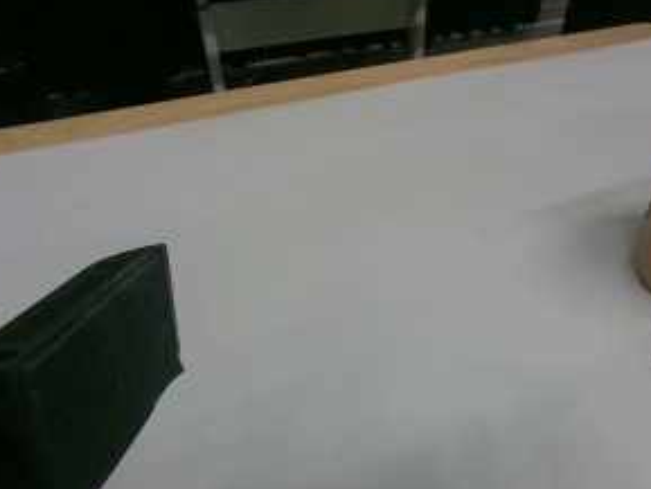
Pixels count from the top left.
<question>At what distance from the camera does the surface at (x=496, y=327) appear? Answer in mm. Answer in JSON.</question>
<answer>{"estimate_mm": 215}</answer>
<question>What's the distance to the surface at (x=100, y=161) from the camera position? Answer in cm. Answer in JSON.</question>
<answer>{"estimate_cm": 34.9}</answer>
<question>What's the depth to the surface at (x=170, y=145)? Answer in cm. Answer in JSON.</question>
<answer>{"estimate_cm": 36.4}</answer>
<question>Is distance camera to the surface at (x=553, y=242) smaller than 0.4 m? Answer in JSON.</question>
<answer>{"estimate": true}</answer>
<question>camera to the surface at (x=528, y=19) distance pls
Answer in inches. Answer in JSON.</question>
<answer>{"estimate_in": 91.2}</answer>
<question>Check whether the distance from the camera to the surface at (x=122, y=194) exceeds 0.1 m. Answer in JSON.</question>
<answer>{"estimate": true}</answer>
